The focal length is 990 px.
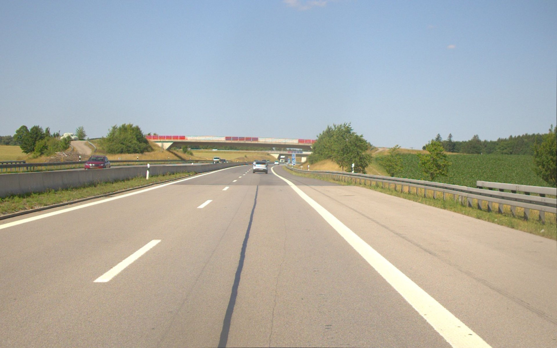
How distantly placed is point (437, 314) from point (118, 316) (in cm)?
306

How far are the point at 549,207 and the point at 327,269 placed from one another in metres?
9.96

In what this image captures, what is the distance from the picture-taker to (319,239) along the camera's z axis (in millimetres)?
18449

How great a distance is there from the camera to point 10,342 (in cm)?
801

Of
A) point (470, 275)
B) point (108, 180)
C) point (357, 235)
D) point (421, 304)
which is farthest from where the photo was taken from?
point (108, 180)

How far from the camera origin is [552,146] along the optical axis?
255ft

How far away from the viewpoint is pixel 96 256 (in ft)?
49.0

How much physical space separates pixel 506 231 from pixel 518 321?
11798 mm

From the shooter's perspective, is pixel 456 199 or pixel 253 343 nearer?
pixel 253 343

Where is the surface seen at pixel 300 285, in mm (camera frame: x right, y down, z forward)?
(288, 1357, 11810)

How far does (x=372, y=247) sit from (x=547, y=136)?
2522 inches

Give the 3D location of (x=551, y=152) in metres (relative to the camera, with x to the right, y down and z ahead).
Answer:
(21.70, -1.37, 78.57)

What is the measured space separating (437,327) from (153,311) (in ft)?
9.21

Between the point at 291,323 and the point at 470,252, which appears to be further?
the point at 470,252

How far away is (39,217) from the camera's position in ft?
78.1

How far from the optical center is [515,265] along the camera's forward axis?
14.2 metres

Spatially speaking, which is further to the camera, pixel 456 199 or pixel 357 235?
pixel 456 199

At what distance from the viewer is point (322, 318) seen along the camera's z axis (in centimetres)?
934

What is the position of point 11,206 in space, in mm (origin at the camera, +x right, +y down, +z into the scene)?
(-6971, 947, 26106)

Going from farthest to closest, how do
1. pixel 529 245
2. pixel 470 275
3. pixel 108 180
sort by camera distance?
pixel 108 180 → pixel 529 245 → pixel 470 275

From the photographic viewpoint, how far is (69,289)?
11287 millimetres

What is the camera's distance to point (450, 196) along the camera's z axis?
3529 centimetres

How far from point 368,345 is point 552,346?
5.01 feet
